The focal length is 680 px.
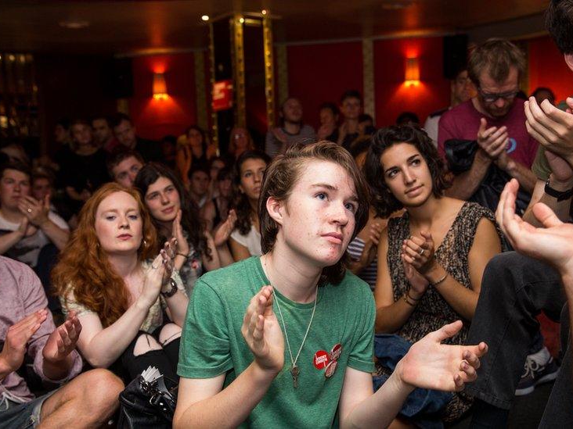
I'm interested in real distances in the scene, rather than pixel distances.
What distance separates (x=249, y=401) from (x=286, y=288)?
0.36 metres

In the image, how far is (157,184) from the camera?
3.63 metres

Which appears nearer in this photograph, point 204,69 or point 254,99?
point 254,99

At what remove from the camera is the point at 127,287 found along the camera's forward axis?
2840 millimetres

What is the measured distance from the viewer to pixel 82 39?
9999 millimetres

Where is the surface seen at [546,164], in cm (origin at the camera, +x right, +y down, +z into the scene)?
(85, -16, 223)

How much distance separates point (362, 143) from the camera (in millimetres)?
3732

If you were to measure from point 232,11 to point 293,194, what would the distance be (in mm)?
6768

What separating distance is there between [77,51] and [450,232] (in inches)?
391

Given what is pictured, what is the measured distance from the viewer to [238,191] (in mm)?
4016

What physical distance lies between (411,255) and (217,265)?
1.66 meters

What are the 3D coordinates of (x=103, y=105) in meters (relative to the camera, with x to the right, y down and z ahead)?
(-3.24, -1.93, 12.20)

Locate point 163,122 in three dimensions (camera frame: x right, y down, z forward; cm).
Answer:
(-217, -163, 1210)

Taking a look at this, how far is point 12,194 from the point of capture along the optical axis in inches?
171

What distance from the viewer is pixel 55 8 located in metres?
7.61

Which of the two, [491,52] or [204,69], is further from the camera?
[204,69]

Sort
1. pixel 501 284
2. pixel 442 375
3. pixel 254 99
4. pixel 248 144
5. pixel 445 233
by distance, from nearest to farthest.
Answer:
1. pixel 442 375
2. pixel 501 284
3. pixel 445 233
4. pixel 248 144
5. pixel 254 99

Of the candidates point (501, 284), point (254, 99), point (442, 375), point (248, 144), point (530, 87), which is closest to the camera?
point (442, 375)

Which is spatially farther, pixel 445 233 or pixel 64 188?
pixel 64 188

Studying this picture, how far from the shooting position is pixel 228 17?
819 cm

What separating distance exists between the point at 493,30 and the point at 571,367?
9346 millimetres

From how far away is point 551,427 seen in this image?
61.2 inches

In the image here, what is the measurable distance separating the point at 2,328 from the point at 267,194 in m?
1.27
